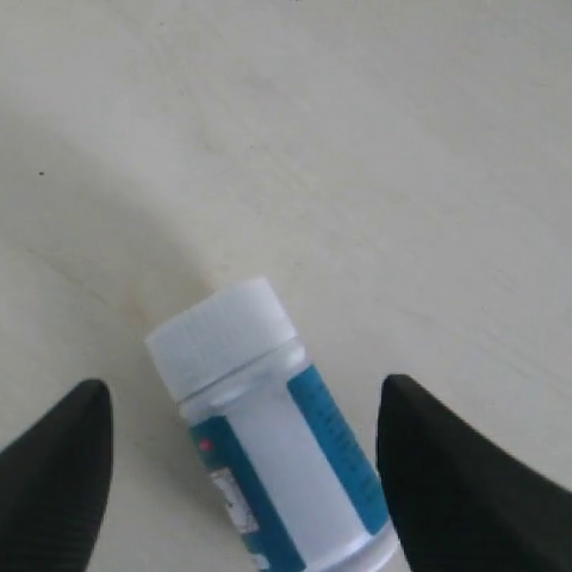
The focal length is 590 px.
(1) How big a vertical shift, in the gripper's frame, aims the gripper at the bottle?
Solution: Down 0.008 metres
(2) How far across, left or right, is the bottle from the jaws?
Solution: Right 0.005 metres
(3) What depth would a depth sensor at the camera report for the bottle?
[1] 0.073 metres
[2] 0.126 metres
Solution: 2
